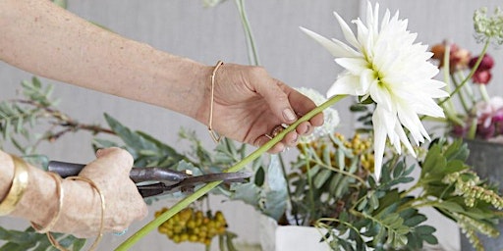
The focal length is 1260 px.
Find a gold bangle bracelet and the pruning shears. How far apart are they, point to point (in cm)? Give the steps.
Gold bangle bracelet: at (211, 103), depth ≈ 113.5 cm
Pruning shears: at (156, 178), depth ≈ 101.1 cm
Difference across the image ≈ 7.5 cm
Depth difference = 113.5 − 101.1 = 12.4 cm
Straight-line distance = √(difference across the image² + depth difference²) = √(7.5² + 12.4²) = 14.5 cm
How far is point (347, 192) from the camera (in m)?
1.411
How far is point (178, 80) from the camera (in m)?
1.168
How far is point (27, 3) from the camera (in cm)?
115.5
